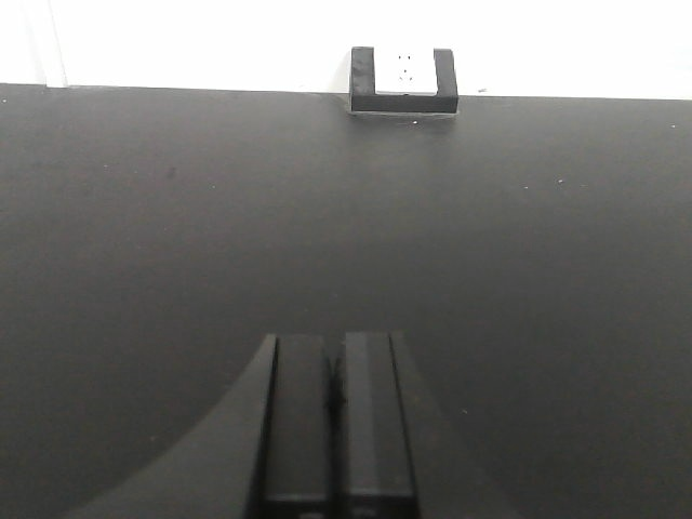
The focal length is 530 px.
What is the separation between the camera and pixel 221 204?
0.498m

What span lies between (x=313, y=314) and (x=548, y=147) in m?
0.415

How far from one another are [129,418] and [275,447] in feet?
0.768

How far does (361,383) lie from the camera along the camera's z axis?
0.318ft

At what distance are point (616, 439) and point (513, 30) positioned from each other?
62.5 cm

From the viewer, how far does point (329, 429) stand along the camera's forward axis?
89mm

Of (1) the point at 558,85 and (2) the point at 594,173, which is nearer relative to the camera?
(2) the point at 594,173

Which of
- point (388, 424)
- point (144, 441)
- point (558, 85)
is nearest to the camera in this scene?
point (388, 424)

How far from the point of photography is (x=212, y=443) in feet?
0.267

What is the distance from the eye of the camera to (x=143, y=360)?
0.325 m

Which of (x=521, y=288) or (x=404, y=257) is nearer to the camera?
(x=521, y=288)

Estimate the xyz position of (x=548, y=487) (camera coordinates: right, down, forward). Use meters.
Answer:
(0.105, 0.121, 0.259)

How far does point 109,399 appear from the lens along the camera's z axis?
0.983ft

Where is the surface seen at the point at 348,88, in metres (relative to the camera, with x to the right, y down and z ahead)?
(0.025, -0.224, 0.803)

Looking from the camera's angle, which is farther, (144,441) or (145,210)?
(145,210)

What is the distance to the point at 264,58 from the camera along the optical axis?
77.8cm

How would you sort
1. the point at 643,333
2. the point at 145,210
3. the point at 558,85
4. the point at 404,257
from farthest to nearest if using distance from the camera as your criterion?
the point at 558,85
the point at 145,210
the point at 404,257
the point at 643,333

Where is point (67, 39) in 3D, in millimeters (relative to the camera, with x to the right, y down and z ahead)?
(-374, -279, 759)

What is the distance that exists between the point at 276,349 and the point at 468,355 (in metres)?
0.252

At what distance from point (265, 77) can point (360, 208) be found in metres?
0.384

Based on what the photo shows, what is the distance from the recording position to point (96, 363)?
1.058 ft

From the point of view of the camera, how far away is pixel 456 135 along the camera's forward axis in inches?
26.06

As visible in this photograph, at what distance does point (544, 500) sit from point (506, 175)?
1.234ft
